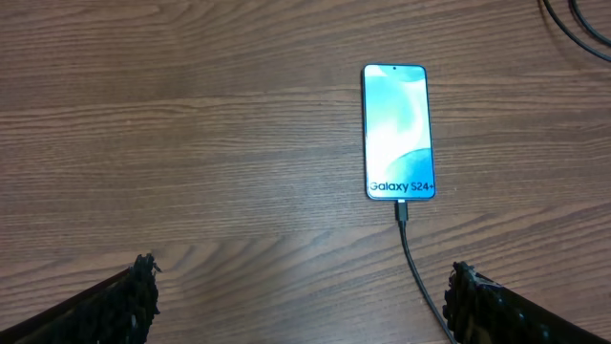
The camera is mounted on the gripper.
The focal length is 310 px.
How far does the phone at pixel <399, 166> sit to either side of the jaws, in centimetres? Format: JSON Count right as positive.
Answer:
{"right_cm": 10.2}
How far forward must the end effector still travel before its fingertips draw level with the phone at pixel <399, 166>, in centimetres? Format: JSON
Answer:
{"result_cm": 23.7}
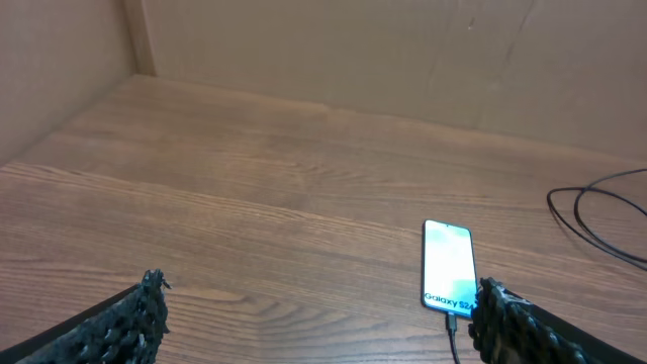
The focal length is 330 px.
How far does the phone at pixel <450, 286> sit to either side of the jaws, in centimetres? Format: JSON Positive means right.
Answer:
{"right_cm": 17.4}
How far forward must the end effector still travel before its fingertips draw level with the phone at pixel <450, 286>, in centimetres? Format: JSON
Answer:
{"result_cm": 27.1}
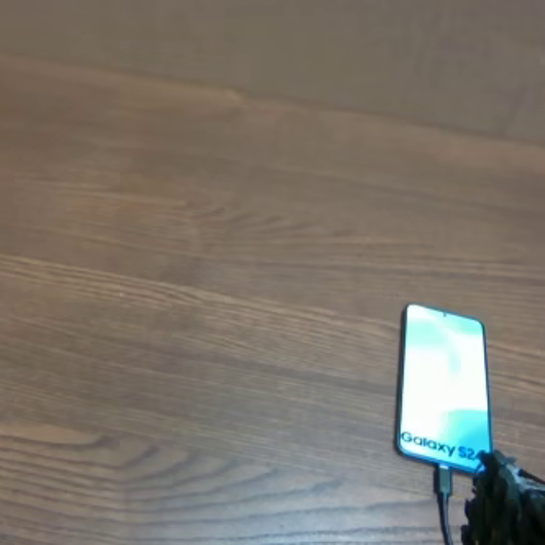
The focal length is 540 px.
How far does the phone at pixel <442, 384> sit to either side of the jaws, in centimetres? Format: JSON Positive means right.
Answer:
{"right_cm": 18.6}
How far forward must the end effector still travel before its fingertips draw level with the phone at pixel <442, 384>, in centimetres? Format: JSON
Answer:
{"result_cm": 30.8}
